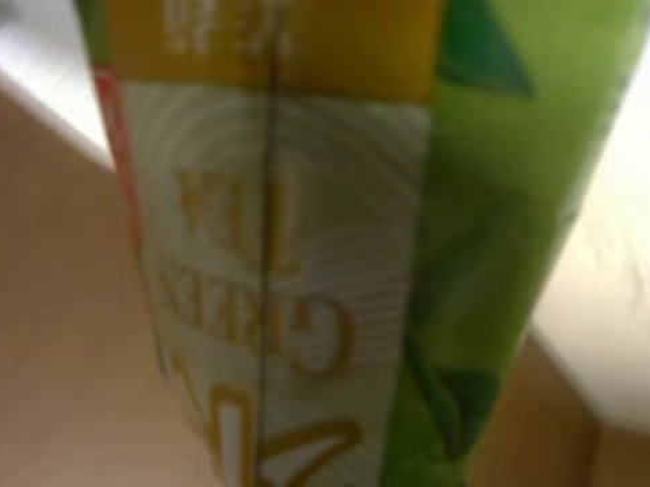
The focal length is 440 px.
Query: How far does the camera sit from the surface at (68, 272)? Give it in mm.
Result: The camera is 210 millimetres from the surface at (68, 272).
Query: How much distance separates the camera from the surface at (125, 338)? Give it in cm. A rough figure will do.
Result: The camera is 23 centimetres from the surface at (125, 338).
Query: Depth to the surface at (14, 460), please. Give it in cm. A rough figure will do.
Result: Somewhere near 20 centimetres.
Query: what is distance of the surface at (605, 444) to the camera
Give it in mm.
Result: 672 millimetres.
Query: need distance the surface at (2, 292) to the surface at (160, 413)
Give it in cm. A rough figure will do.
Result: Close to 10 centimetres.
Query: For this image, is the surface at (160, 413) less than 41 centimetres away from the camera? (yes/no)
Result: yes
